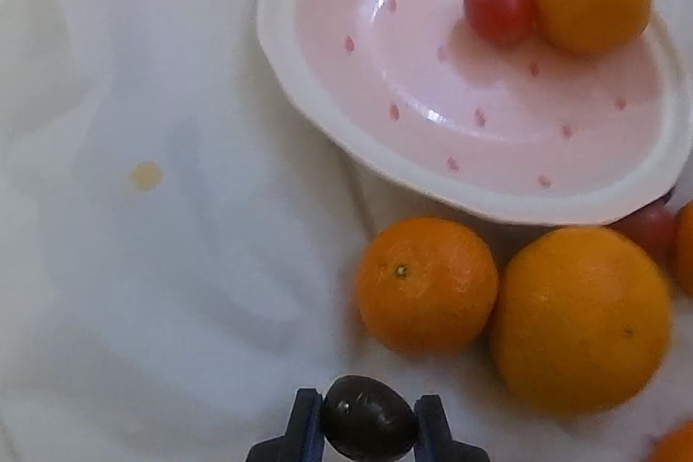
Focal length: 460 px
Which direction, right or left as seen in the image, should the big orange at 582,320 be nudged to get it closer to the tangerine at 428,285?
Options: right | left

left

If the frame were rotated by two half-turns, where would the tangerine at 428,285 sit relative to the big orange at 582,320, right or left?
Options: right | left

left

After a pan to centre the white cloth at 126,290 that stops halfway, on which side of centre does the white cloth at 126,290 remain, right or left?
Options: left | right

left

